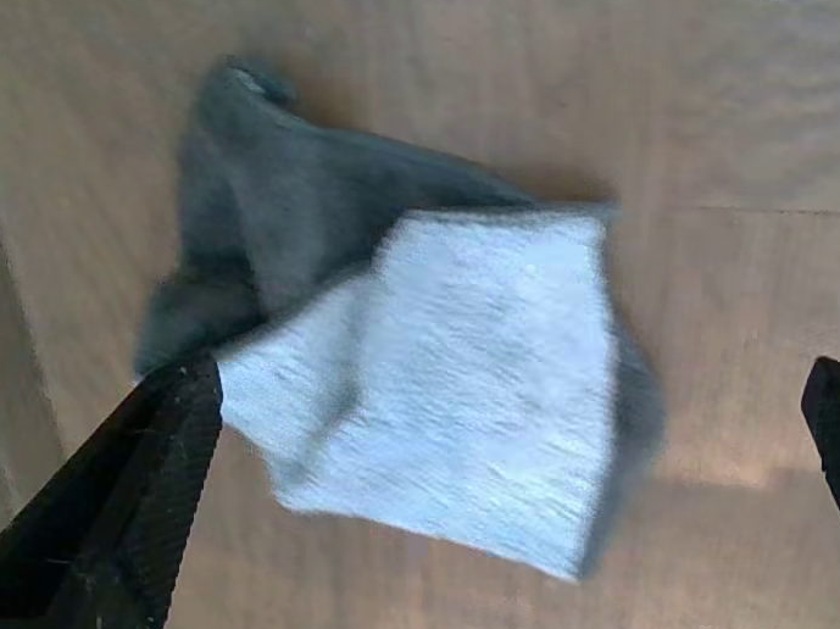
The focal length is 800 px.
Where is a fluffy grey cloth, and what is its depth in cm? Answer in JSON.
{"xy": [384, 290], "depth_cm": 25.1}
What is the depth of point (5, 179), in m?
0.28
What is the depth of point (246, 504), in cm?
34.1
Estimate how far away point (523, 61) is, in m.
0.23
